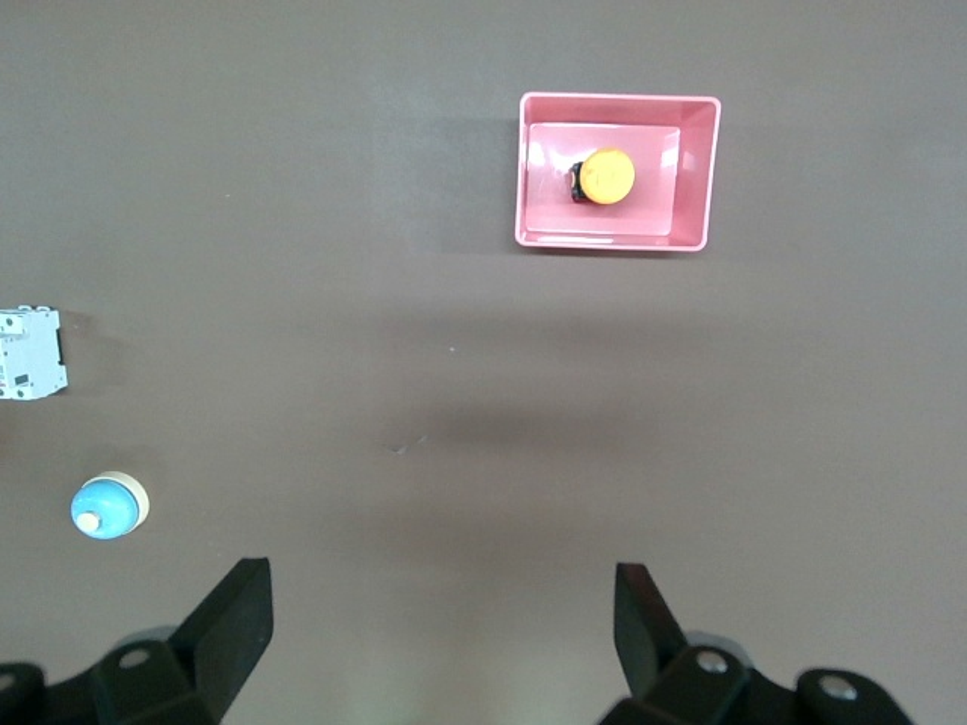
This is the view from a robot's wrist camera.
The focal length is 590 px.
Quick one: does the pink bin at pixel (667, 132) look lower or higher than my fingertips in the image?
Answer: Higher
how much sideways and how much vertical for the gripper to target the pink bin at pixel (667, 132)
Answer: Right by 0.165 m; up by 0.216 m
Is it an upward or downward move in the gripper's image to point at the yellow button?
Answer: Up
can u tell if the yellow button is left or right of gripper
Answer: Right
